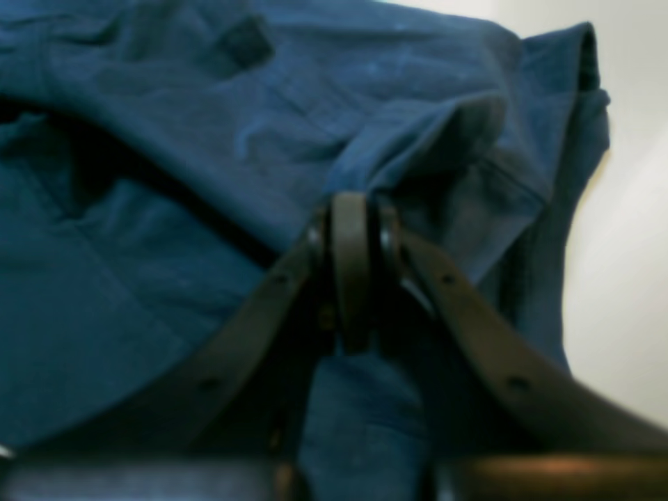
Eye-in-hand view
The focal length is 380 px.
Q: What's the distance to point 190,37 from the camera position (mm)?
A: 174 mm
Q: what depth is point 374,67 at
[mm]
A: 175 mm
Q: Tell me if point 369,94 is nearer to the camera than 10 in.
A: yes
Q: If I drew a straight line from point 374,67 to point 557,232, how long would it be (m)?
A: 0.115 m
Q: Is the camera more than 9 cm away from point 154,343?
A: yes
